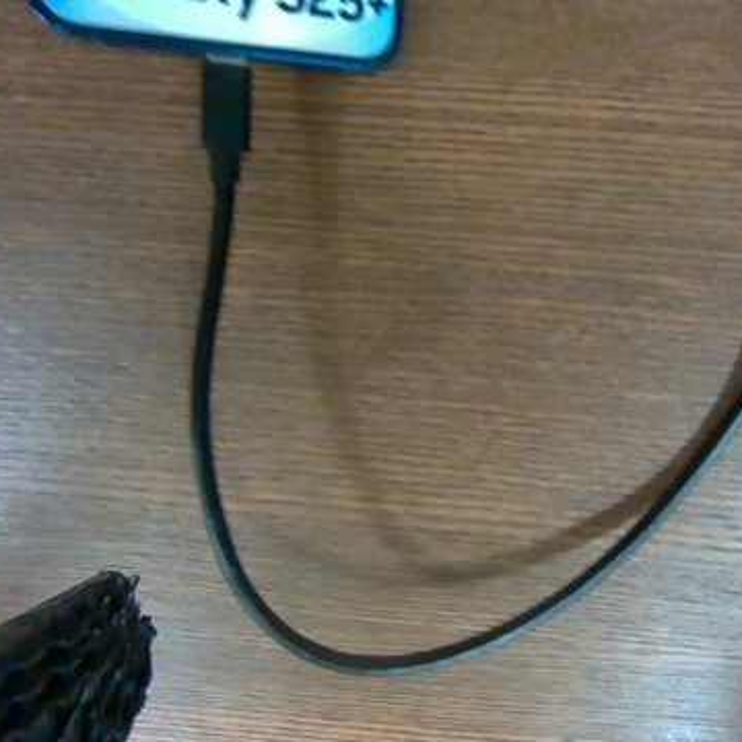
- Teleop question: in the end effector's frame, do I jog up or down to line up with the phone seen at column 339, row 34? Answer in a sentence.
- In the tool frame, pointing straight at the phone seen at column 339, row 34 requires the gripper to move up.
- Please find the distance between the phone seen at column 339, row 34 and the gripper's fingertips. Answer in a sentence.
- Measured from the fingertips, the phone seen at column 339, row 34 is 123 mm away.
